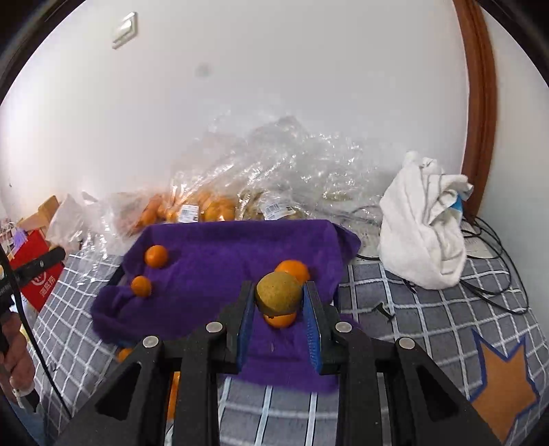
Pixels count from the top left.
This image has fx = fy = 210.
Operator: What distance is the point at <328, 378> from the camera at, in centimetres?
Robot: about 14.3 centimetres
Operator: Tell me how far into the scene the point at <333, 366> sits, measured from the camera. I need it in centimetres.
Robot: about 6.3 centimetres
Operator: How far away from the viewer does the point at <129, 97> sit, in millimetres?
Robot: about 339 millimetres
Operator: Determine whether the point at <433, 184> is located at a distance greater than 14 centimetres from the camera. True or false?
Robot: true
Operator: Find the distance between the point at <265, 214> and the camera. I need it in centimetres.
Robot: about 34.5 centimetres
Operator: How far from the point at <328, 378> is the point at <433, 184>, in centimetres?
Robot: about 26.1 centimetres
